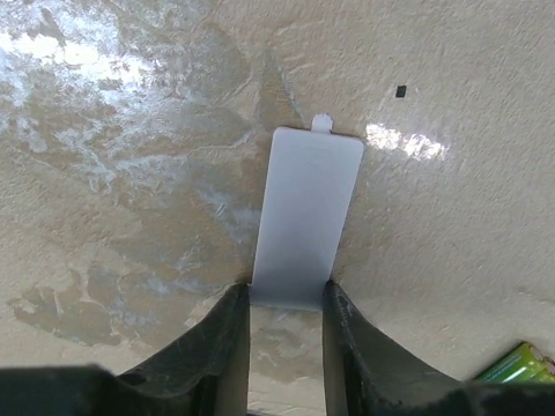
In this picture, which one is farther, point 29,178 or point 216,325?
point 29,178

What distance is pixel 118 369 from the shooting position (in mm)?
172

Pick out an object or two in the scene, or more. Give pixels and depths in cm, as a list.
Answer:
- thin white panel [305,208]: 13.0 cm

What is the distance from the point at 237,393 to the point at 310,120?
0.07 metres

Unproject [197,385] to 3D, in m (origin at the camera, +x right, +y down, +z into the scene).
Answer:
(-0.012, 0.027, 0.067)

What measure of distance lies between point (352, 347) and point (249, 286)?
6.3 cm

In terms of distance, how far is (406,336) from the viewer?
0.523ft

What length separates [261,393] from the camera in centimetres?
17.8

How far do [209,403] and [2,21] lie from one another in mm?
99

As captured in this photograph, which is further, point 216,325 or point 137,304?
point 137,304

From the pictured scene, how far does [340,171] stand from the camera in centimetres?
12.4

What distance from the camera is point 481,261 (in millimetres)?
141

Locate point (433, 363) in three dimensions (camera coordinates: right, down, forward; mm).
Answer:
(59, 59, 166)

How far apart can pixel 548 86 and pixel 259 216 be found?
83mm

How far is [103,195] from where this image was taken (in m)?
0.13

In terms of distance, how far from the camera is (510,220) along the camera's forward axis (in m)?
0.13

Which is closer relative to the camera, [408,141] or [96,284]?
[408,141]

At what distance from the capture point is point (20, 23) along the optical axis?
108mm
